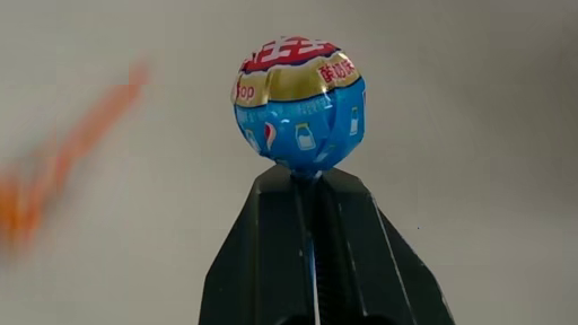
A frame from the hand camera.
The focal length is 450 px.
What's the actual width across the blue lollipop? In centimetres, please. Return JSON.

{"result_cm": 2.5}

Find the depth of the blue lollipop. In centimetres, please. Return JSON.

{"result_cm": 8.2}

